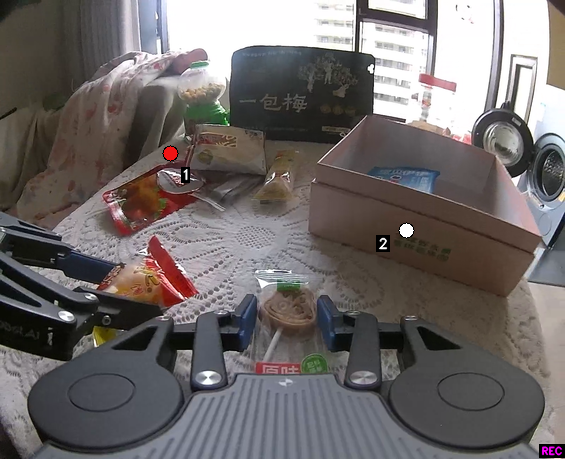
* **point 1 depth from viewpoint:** 385mm
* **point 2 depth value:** 184mm
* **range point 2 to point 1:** 369mm
